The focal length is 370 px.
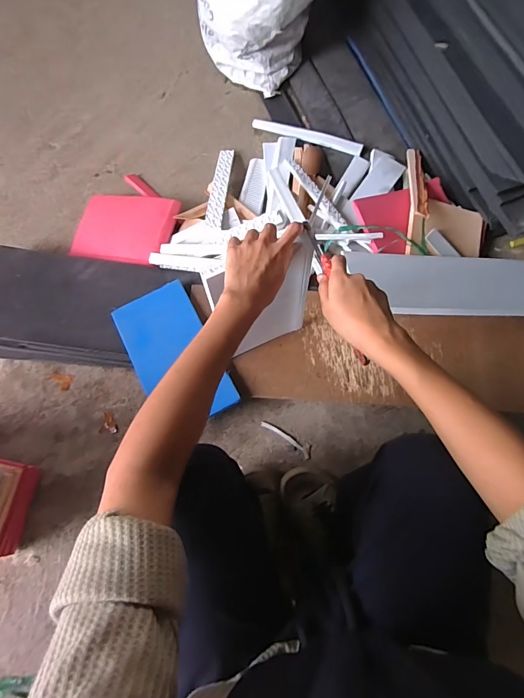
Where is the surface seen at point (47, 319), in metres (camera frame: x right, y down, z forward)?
(-0.433, -0.060, 0.755)

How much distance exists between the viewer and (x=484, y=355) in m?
0.700

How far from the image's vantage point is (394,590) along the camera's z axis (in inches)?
14.91

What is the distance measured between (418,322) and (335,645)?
1.787 feet

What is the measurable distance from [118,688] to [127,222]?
2.813 feet

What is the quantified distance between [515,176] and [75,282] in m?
0.873

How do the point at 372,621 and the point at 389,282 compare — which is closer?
the point at 372,621

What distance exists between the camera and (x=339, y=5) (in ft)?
3.619

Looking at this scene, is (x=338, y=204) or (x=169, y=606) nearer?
(x=169, y=606)

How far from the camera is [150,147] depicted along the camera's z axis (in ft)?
3.102

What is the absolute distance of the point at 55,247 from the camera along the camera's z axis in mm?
866

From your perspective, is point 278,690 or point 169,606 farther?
point 278,690

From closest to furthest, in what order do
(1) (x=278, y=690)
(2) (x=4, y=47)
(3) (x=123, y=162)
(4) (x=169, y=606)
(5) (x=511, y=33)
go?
(4) (x=169, y=606) < (1) (x=278, y=690) < (5) (x=511, y=33) < (3) (x=123, y=162) < (2) (x=4, y=47)

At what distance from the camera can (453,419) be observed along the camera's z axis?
1.108 feet

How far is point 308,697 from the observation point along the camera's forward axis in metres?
0.363

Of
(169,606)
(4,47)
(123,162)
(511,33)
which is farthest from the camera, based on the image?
(4,47)

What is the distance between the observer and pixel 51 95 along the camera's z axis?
3.309 feet

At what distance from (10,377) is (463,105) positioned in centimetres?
109.3

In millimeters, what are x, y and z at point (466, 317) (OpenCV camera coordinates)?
(386, -59, 706)

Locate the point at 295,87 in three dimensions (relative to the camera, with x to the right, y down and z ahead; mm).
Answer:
(90, -692, 990)

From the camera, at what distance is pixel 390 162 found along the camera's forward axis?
2.842ft

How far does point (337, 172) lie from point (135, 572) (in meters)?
0.920

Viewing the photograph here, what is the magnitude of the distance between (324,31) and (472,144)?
0.727m
